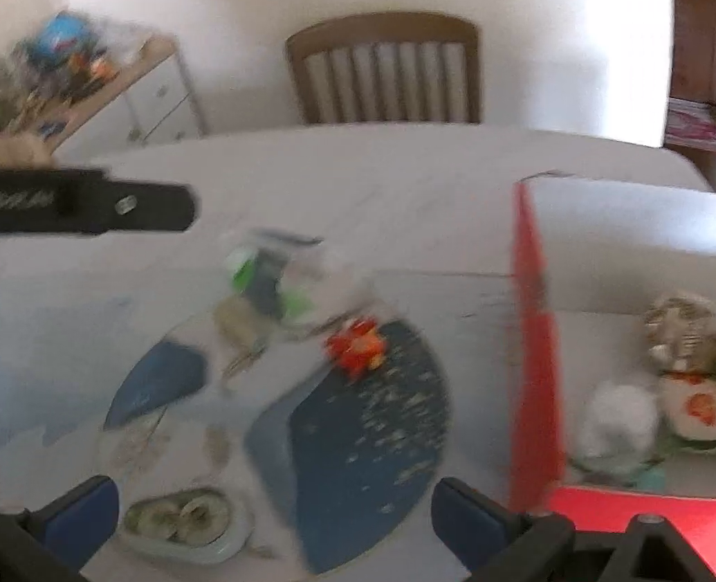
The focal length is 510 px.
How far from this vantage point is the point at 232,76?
1292mm

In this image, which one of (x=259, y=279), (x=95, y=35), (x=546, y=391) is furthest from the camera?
(x=95, y=35)

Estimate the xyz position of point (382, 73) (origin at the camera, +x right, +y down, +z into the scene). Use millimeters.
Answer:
(74, -538, 1197)

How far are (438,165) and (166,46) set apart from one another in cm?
101.8

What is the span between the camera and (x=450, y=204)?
494 millimetres

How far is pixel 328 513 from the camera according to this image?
272 mm

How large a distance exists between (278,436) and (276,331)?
0.321 ft

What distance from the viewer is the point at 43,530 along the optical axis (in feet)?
0.25

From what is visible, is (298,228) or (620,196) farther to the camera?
(298,228)

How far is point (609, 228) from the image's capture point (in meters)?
0.32

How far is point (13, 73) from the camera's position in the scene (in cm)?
95.4

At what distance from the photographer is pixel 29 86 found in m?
1.01

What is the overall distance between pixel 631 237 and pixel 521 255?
0.290 feet

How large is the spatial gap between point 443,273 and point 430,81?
92.1cm

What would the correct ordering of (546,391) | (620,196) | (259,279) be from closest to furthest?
(546,391), (620,196), (259,279)

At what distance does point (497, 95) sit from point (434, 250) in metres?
0.98

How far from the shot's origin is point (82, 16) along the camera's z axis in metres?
1.17

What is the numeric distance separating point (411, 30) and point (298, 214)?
806 mm

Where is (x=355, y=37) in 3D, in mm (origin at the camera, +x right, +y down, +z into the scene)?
(13, -597, 1110)

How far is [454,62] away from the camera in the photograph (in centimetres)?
113.2

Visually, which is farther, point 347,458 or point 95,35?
point 95,35

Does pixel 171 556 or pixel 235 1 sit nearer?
pixel 171 556

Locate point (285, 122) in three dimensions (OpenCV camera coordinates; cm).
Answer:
(-18.8, -47.4, 137.4)
